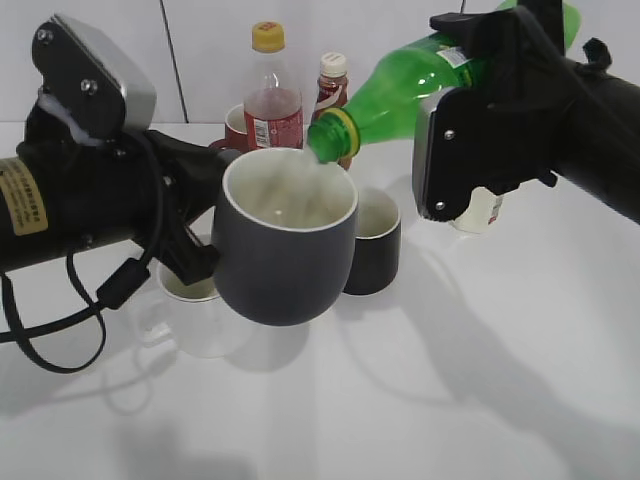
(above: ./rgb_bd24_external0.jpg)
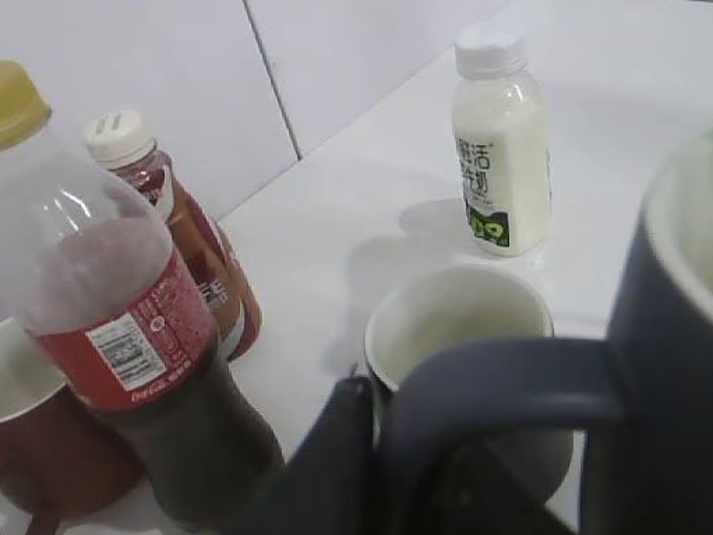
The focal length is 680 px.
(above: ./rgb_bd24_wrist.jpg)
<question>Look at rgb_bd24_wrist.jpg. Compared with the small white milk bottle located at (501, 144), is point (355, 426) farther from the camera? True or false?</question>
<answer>false</answer>
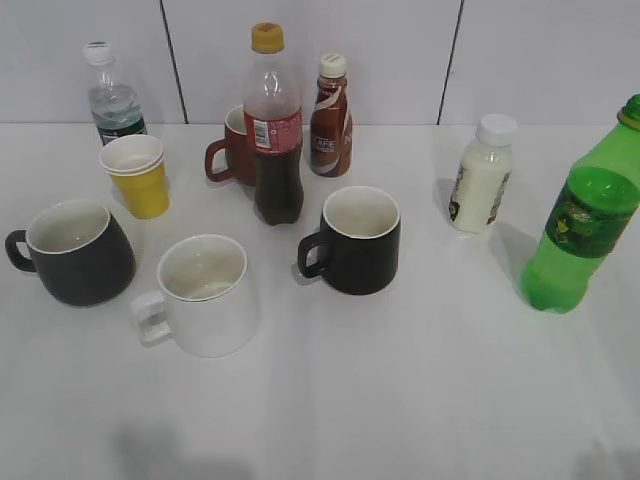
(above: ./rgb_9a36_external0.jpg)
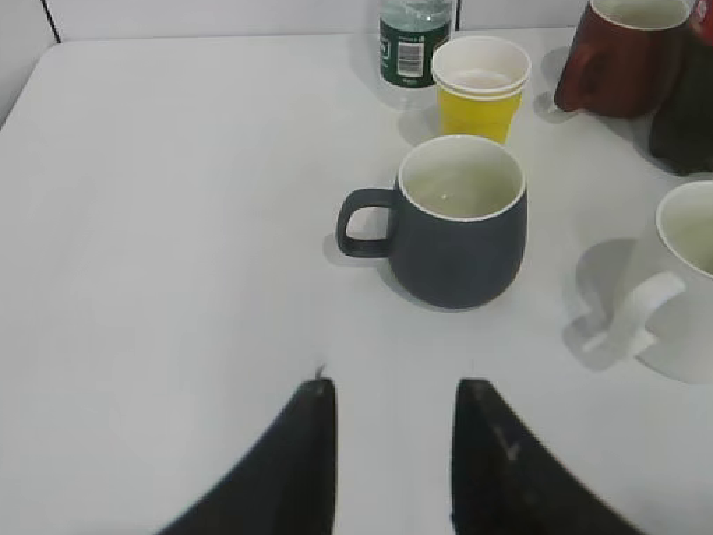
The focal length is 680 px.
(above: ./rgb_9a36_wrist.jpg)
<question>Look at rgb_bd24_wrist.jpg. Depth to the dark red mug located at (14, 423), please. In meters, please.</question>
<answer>It's about 0.317 metres away.</answer>
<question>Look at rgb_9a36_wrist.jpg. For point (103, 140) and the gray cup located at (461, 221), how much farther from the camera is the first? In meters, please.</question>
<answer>Close to 0.183 metres.</answer>
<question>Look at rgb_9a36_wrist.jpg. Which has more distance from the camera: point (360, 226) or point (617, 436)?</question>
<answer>Point (360, 226) is farther.</answer>
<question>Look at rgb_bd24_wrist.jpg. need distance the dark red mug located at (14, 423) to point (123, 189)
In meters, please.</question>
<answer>About 0.132 metres apart.</answer>
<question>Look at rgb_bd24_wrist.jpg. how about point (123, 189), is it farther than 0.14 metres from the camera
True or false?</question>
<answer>true</answer>
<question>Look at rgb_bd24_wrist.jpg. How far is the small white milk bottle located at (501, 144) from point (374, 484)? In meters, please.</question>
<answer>0.327 metres</answer>
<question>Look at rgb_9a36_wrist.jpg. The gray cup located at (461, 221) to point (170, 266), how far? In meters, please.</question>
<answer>Around 0.205 metres, point to point.</answer>
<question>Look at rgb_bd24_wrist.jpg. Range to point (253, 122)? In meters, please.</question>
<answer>I'd estimate 0.546 metres.</answer>
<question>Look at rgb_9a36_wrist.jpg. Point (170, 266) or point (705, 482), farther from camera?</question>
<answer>The farther one is point (170, 266).</answer>
